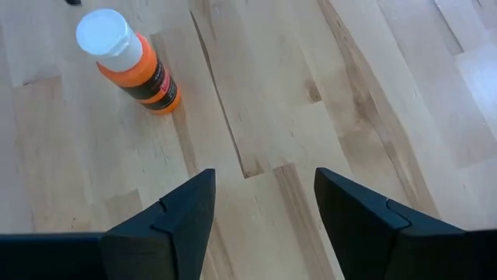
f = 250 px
1. Suppose the planner flips the frame vertically. Which side, right or left, holds the bottle at pixel (130, 65)?
Left.
2. If this image were split down the middle into two tiles, which tile would lack the bottle at pixel (130, 65), left or right?
Right.
3. To keep clear of the white cap at pixel (106, 37), which way should the gripper head, left or right, from the camera's view?
Right.
